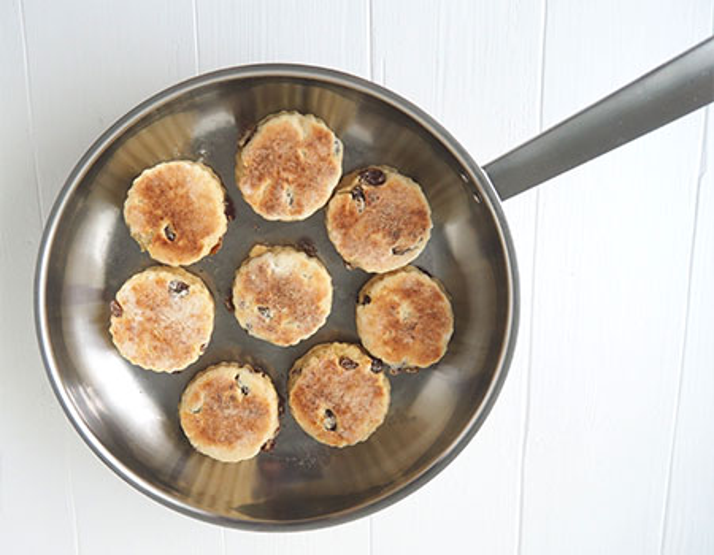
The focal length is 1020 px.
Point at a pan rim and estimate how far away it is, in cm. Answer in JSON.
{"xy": [272, 73], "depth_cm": 57.9}
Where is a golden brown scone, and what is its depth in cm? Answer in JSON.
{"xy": [289, 167], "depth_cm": 61.0}
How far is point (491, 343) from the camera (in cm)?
62.3
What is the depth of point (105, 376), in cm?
63.6
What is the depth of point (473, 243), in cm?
62.6
